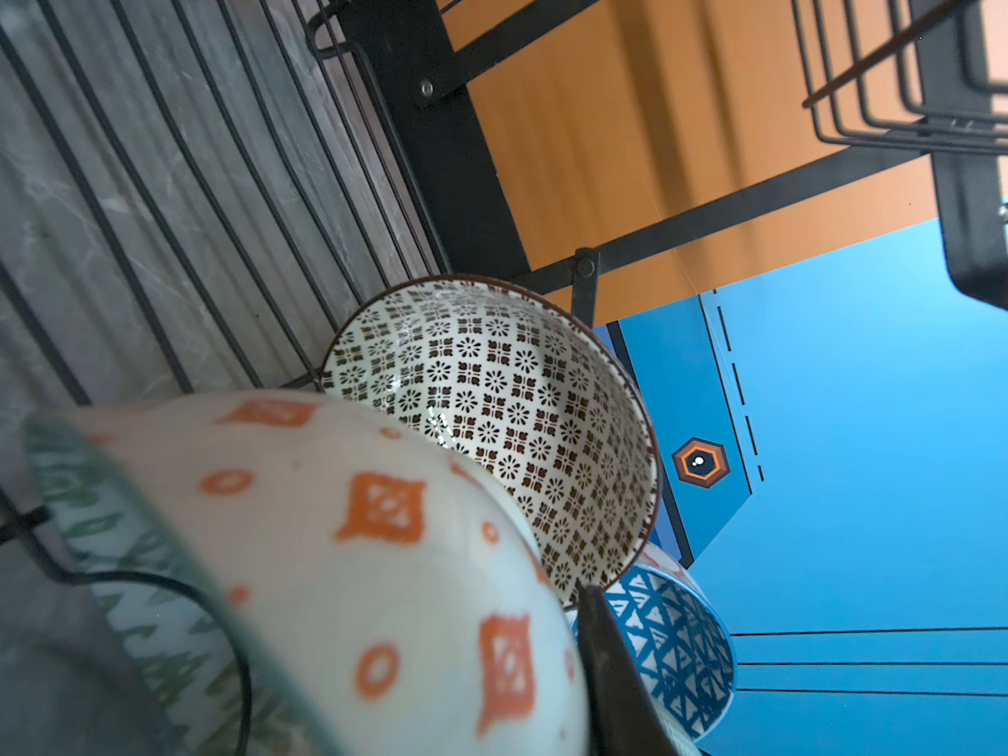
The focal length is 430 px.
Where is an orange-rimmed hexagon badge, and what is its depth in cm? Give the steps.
Location: (700, 460)
Edges: (672, 455), (729, 470)
Apparent span = sqrt((729 - 672)**2 + (470 - 455)**2) = 59 px
Physical span ~ 4.9 cm
Distance from the camera = focal length * physical span / apparent span = 430 * 4.9 / 59 = 35.7 cm
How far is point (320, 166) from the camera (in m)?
0.192
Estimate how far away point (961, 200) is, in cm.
15.1
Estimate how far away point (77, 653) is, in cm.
9.5
